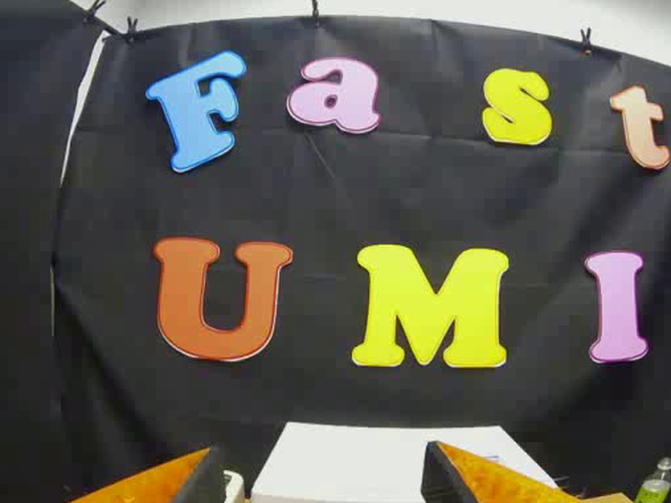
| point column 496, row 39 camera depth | 38in |
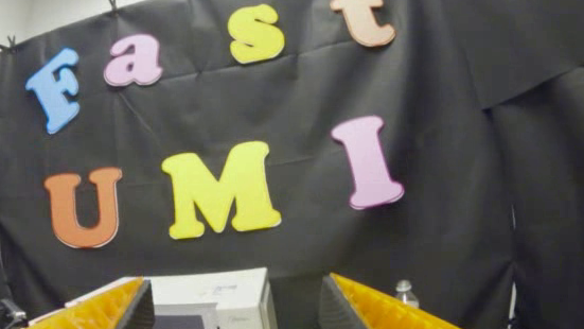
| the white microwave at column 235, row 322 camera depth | 22in |
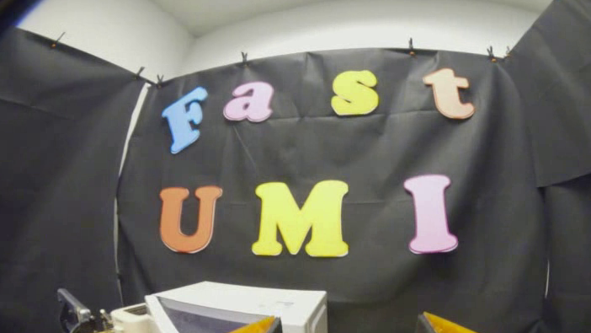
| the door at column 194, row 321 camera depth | 22in |
